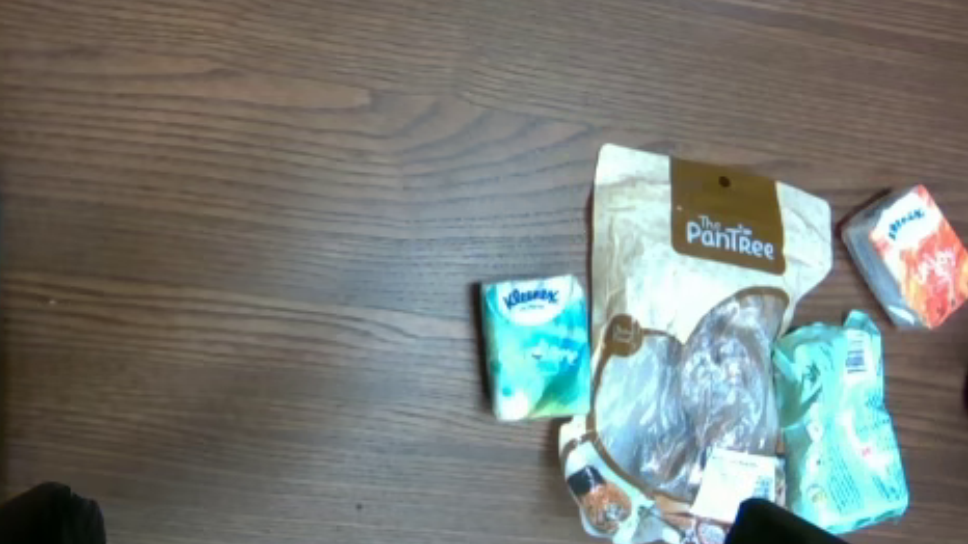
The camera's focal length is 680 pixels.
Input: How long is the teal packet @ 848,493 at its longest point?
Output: approx. 11.7 centimeters
